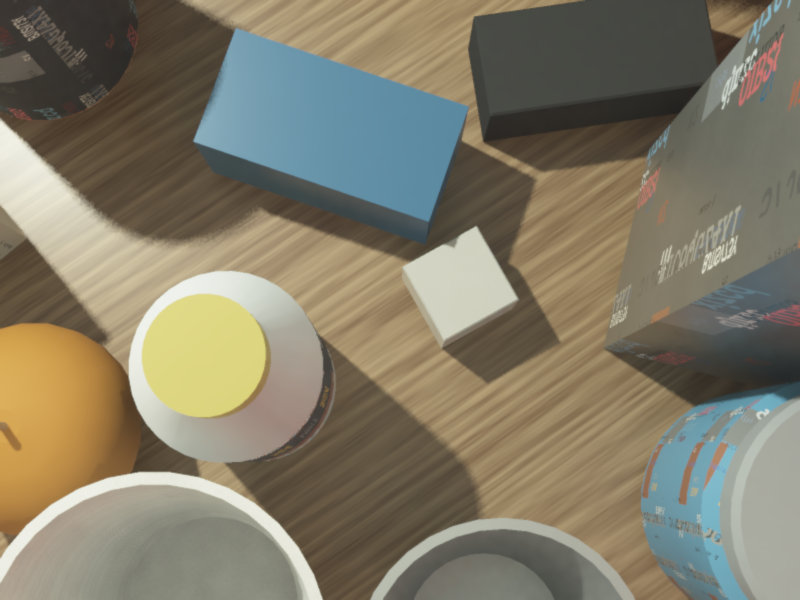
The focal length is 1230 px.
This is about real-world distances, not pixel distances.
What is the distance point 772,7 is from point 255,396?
0.15 meters

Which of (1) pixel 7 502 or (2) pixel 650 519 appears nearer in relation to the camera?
(1) pixel 7 502

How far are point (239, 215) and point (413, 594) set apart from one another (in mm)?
141

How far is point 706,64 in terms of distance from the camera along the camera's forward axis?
39.7 centimetres

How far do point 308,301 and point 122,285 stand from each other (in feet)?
0.21

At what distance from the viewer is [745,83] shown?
295 mm

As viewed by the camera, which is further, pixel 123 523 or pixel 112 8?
pixel 112 8

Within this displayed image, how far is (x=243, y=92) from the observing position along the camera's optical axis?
1.271 feet

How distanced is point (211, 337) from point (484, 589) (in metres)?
0.16

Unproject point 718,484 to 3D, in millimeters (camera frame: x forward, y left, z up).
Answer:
(326, -84, -49)

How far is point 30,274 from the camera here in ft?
1.39

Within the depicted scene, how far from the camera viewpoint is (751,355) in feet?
1.16

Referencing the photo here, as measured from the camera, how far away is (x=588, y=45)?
0.40 metres

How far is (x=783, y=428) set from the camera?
1.019 ft

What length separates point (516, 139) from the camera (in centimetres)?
42.9

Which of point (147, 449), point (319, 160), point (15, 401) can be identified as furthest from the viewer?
point (147, 449)

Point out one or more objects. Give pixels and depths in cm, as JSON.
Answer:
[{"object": "box", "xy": [588, 64], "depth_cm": 39.7}, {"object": "block", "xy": [331, 135], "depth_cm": 38.6}]

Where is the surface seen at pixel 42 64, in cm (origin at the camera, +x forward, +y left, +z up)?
(37.5, 10.9, 7.2)
